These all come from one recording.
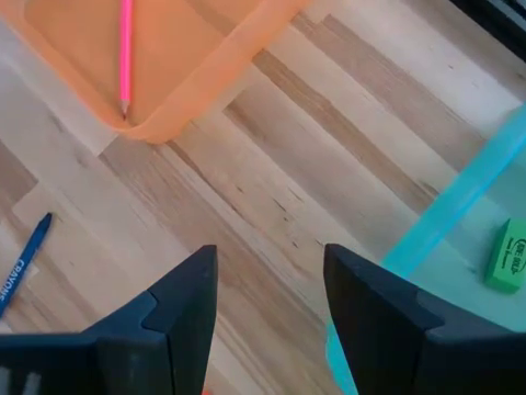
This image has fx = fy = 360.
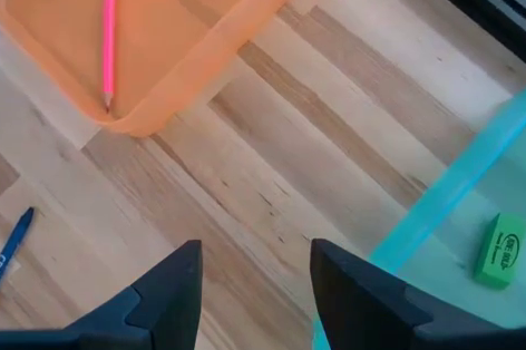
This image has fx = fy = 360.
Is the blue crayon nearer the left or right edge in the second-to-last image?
left
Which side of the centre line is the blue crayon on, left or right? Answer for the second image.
left
